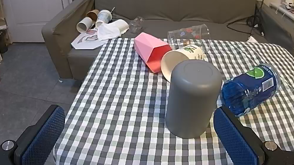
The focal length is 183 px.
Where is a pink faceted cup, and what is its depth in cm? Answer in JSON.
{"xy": [151, 52], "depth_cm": 36.1}
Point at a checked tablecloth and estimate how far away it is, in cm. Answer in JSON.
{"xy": [133, 136], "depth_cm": 25.3}
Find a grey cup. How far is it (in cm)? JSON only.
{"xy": [192, 98], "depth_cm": 20.6}
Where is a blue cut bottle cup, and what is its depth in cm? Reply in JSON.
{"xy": [251, 87], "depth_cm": 24.1}
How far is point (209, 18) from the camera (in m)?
1.168
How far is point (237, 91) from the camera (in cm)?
25.5
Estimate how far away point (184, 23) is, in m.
1.149
